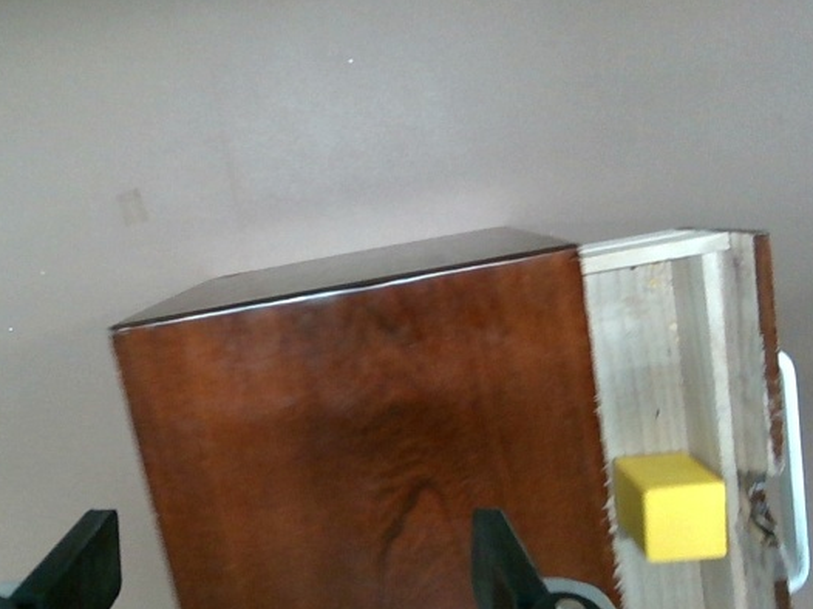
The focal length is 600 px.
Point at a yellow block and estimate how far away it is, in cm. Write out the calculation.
Position in the image: (671, 503)
Edges: (667, 453), (674, 560)
Span in the image = sqrt((674 - 667)^2 + (560 - 453)^2) = 107 px
Real span: about 6.5 cm
Depth = focal length * real span / span in the image = 600 * 6.5 / 107 = 36.4 cm
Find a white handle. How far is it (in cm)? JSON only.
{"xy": [795, 490], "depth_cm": 33.4}
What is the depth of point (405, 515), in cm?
33.3
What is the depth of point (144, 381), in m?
0.33
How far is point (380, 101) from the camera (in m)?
0.50
